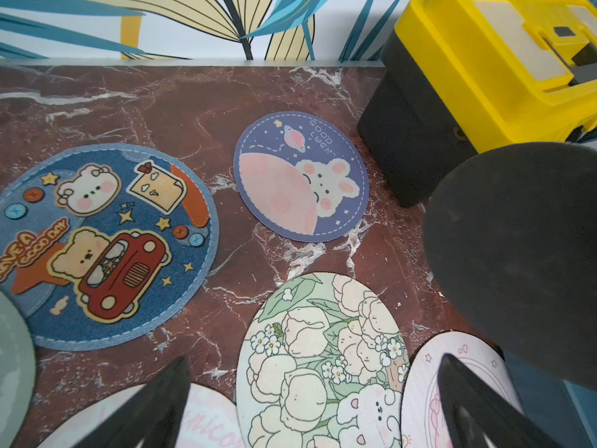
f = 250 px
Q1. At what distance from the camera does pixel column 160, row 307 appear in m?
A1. 0.228

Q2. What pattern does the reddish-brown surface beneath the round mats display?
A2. Marble-like with pale veins

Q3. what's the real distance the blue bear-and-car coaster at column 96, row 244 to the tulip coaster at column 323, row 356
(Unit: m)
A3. 0.230

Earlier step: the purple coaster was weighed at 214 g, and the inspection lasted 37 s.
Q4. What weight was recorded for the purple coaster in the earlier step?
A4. The recorded weight of the purple coaster was 214 g.

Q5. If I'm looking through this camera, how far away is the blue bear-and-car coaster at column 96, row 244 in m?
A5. 0.234

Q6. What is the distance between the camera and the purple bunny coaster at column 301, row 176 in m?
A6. 0.317

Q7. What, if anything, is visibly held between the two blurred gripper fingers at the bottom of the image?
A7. Nothing visible

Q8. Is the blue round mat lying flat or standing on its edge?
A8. Lying flat

